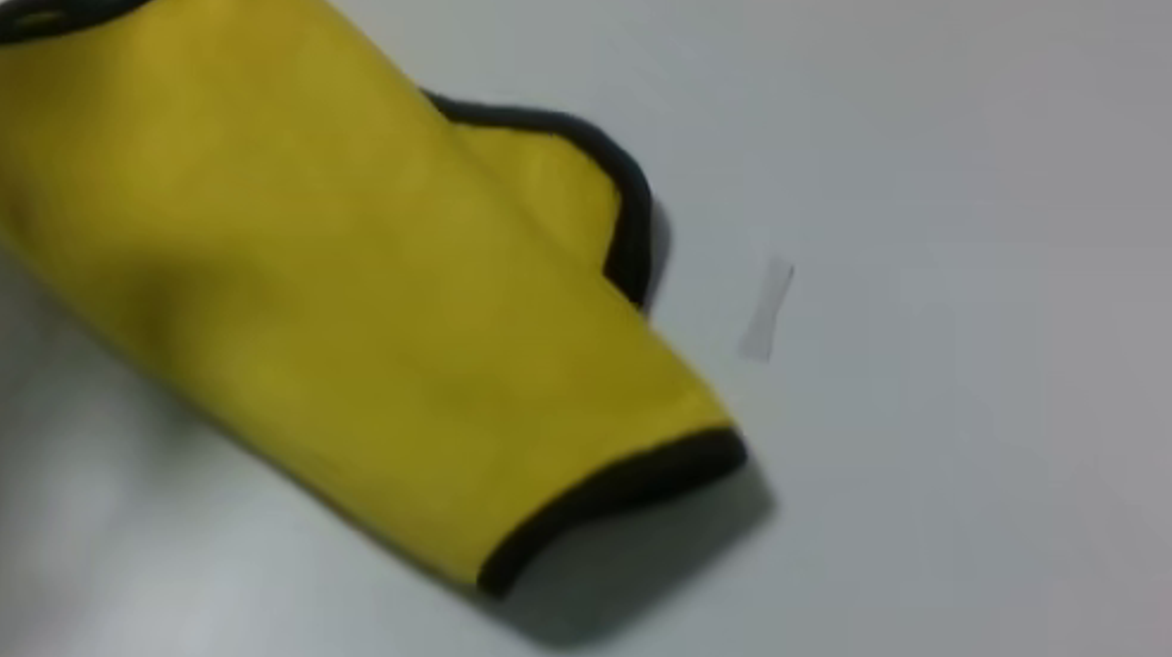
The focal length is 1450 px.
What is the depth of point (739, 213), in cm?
48.1
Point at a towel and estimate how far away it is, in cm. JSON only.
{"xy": [320, 298], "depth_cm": 44.6}
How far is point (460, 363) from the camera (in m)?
0.425
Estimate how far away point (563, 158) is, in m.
0.466
